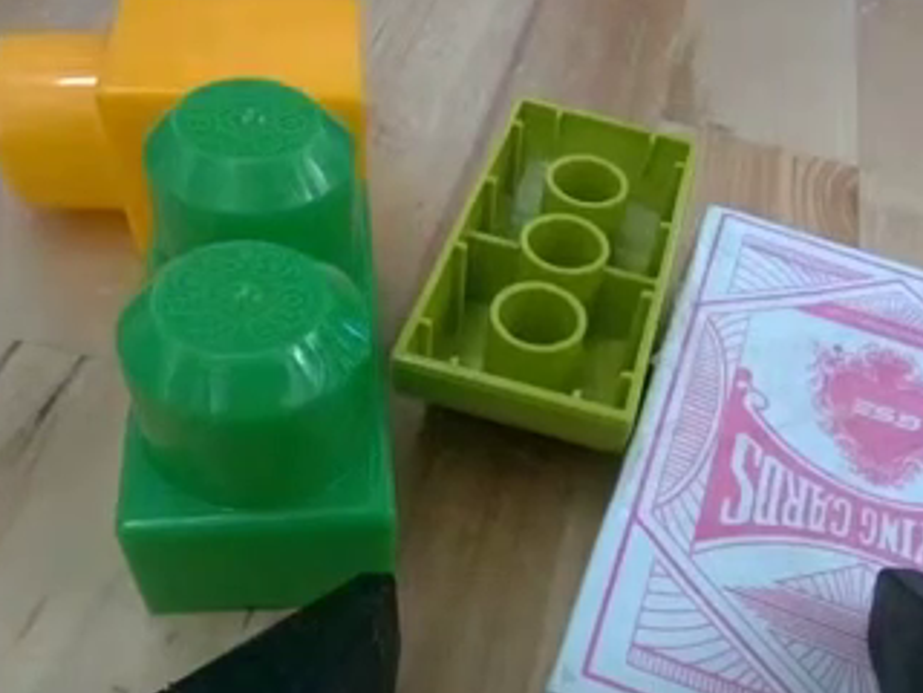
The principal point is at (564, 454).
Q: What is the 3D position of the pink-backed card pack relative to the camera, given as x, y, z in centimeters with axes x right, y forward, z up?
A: (3.6, 11.1, -1.2)
